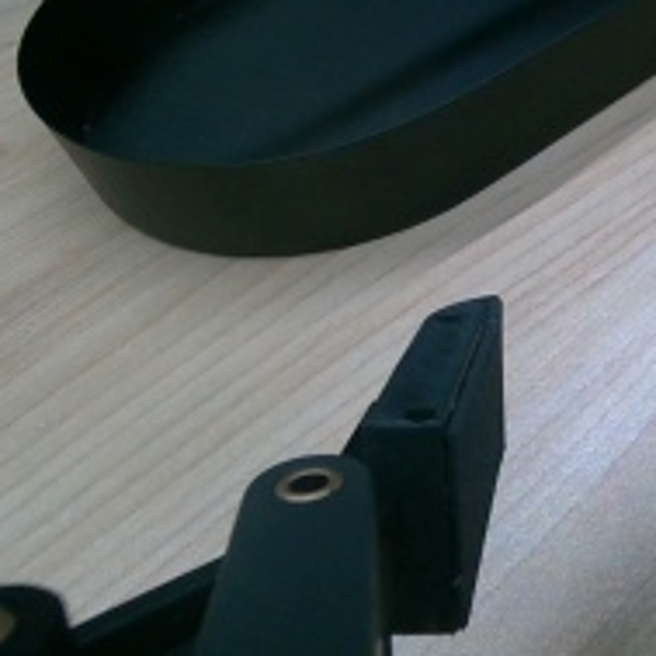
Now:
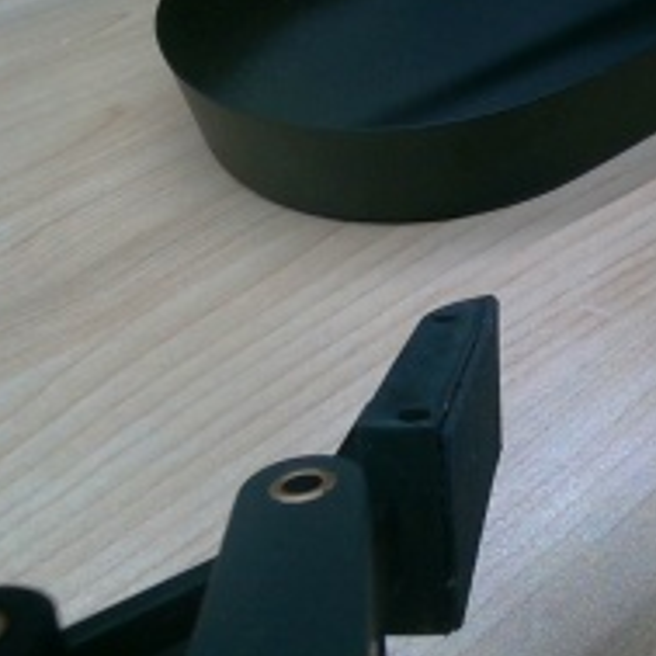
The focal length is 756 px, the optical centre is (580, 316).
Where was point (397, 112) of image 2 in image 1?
[292, 133]
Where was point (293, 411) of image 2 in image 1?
[174, 470]
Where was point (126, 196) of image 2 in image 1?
[6, 244]
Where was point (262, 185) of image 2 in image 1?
[144, 224]
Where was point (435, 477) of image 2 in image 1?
on the gripper
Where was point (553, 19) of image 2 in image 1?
[458, 20]
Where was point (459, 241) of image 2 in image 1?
[354, 270]
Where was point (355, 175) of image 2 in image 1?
[234, 210]
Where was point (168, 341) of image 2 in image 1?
[45, 402]
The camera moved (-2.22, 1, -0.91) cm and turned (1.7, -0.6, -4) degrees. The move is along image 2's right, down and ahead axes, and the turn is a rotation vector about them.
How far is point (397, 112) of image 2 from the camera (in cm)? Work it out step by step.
Same point in image 1: (292, 133)
Lens distortion: small
Without the rotation = (292, 133) rotated by (-1.7, 0.6, 4) degrees = (316, 138)
Parallax in x = 316 − 397 = -81 px
Pixels from centre = 316 − 580 = -264 px
Depth = (focal length × move right − pixels from centre × move ahead) ÷ parallax = (756 × (-2.22) − (-264) × (-0.91)) ÷ (-81) = (-1678.32 − 240.24) ÷ (-81) = -1918.56 ÷ (-81) = 23.7 cm
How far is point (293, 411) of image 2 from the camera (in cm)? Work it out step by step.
Same point in image 1: (174, 470)
Lens distortion: small
Without the rotation = (174, 470) rotated by (-1.7, 0.6, 4) degrees = (171, 464)
Parallax in x = 171 − 293 = -122 px
Pixels from centre = 171 − 580 = -409 px
Depth = (focal length × move right − pixels from centre × move ahead) ÷ parallax = (756 × (-2.22) − (-409) × (-0.91)) ÷ (-122) = (-1678.32 − 372.19) ÷ (-122) = -2050.51 ÷ (-122) = 16.8 cm
